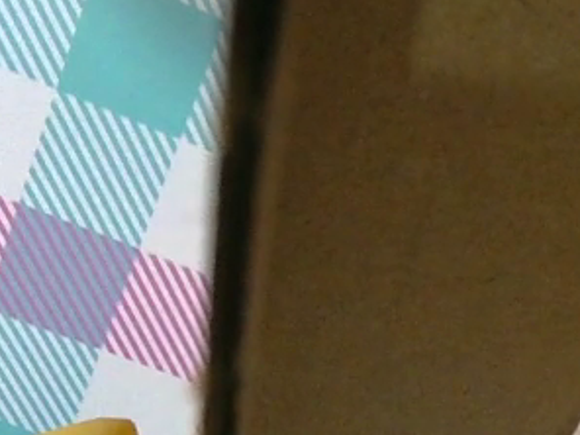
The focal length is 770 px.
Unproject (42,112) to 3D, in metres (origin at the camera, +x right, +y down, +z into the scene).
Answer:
(-0.166, -0.072, 0.544)

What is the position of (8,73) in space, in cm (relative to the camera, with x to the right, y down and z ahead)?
(-18.6, -9.7, 53.6)

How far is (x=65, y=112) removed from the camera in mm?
542

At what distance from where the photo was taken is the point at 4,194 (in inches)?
22.33

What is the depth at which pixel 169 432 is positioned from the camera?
2.044 feet

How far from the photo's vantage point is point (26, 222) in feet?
1.880

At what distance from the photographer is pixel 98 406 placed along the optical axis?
0.620 metres

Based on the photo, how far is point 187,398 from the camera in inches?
24.06

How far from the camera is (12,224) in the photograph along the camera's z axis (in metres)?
0.574

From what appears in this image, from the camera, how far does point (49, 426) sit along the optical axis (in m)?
0.631

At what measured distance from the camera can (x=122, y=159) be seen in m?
0.549

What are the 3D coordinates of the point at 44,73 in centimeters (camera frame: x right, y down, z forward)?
(-16.2, -9.7, 53.4)

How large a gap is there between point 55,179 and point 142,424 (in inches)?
7.97
